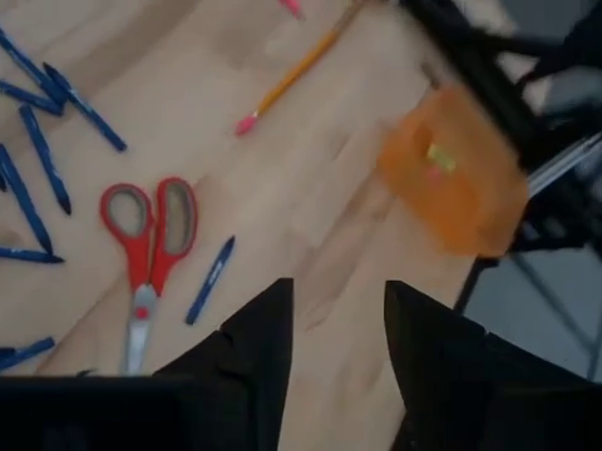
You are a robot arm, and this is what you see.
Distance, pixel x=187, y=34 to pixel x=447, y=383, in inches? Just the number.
16.1
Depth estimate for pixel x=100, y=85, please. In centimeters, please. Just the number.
34.7
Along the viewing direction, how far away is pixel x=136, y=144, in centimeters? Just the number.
35.4
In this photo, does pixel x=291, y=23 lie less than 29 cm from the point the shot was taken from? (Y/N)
N
